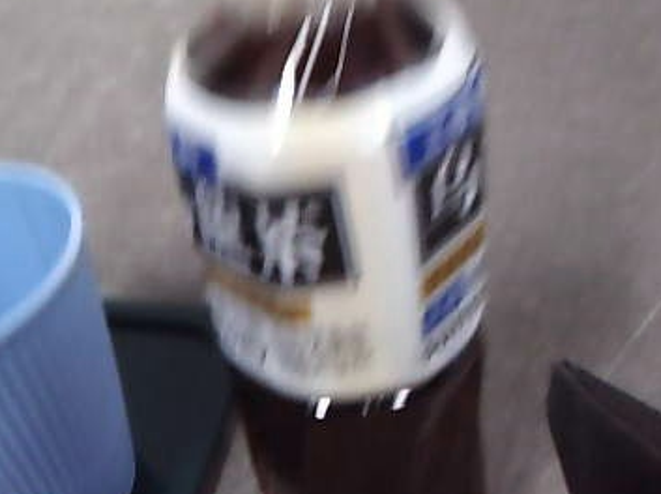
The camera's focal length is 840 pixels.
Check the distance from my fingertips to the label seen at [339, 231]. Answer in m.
It's 0.041 m.

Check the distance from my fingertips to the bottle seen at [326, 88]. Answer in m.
It's 0.053 m.

